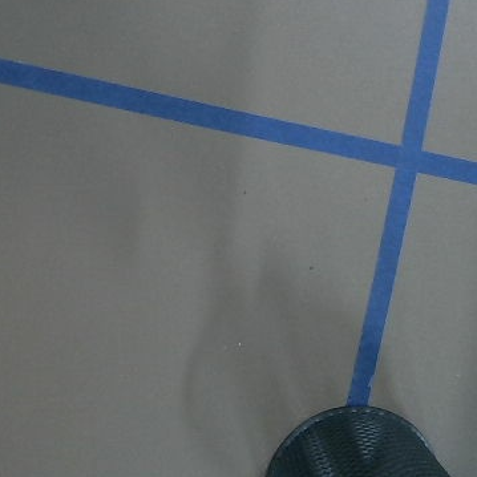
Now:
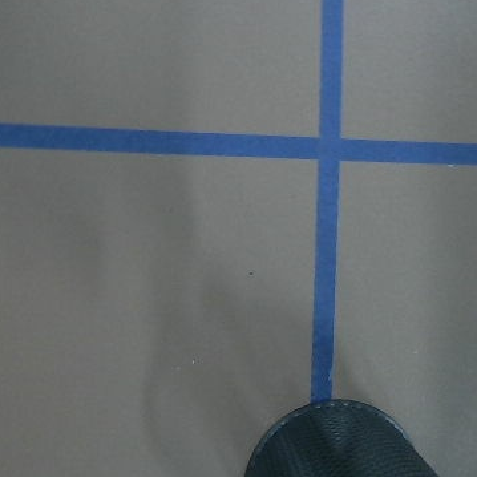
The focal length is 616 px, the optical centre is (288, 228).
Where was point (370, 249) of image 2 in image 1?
[430, 264]
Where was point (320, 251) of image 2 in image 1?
[382, 258]
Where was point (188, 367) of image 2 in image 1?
[233, 349]
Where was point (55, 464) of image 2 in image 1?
[88, 421]
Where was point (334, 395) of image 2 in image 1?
[370, 402]
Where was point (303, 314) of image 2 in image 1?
[354, 317]
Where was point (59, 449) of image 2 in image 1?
[95, 408]
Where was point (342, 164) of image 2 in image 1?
[418, 176]
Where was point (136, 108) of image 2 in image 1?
[227, 87]
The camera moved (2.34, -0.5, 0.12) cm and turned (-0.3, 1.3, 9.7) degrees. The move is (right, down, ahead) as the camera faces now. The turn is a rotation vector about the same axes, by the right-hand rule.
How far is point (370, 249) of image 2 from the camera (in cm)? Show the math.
Same point in image 1: (430, 264)
Lens distortion: small
Corrected for the turn = (430, 264) rotated by (0.3, -1.3, -9.7) degrees = (419, 237)
Parallax in x = 419 - 370 = 49 px
Pixels from centre = 419 - 288 = 131 px
Depth = (focal length · move right - pixels from centre · move ahead) / parallax = (616 · 2.34 - 131 · 0.12) / 49 = (1441.44 - 15.72) / 49 = 1425.72 / 49 = 29.1 cm
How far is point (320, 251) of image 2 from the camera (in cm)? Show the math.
Same point in image 1: (382, 258)
Lens distortion: small
Corrected for the turn = (382, 258) rotated by (0.3, -1.3, -9.7) degrees = (371, 240)
Parallax in x = 371 - 320 = 51 px
Pixels from centre = 371 - 288 = 83 px
Depth = (focal length · move right - pixels from centre · move ahead) / parallax = (616 · 2.34 - 83 · 0.12) / 51 = (1441.44 - 9.96) / 51 = 1431.48 / 51 = 28.1 cm
